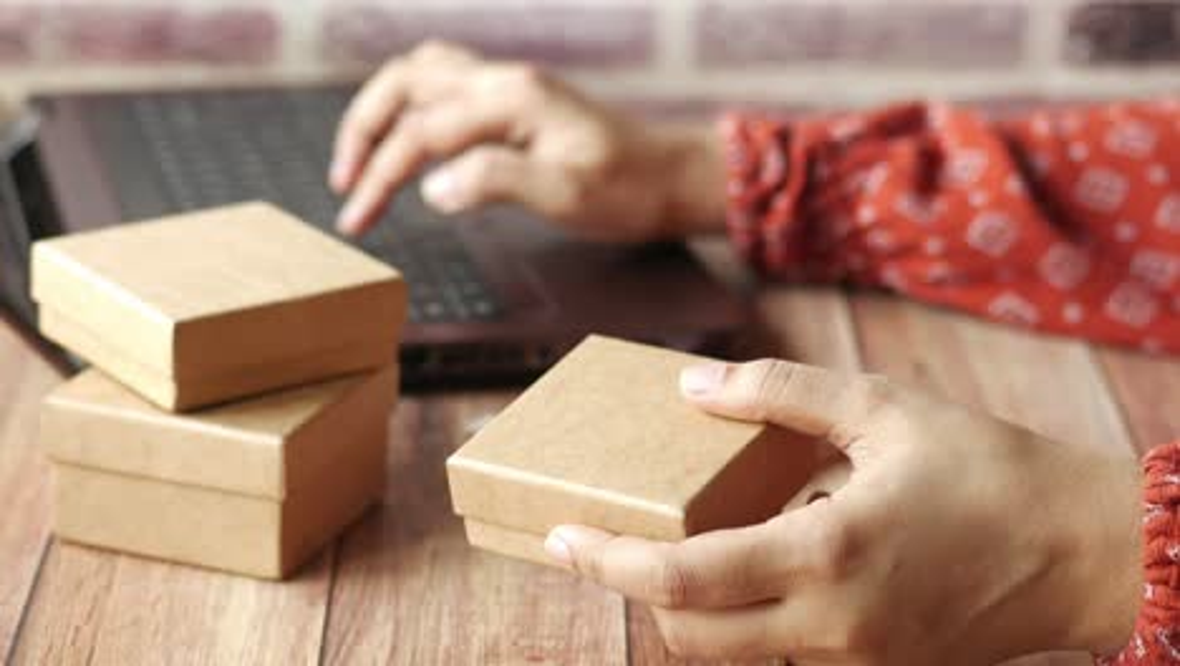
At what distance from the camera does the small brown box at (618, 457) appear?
~0.818 meters.
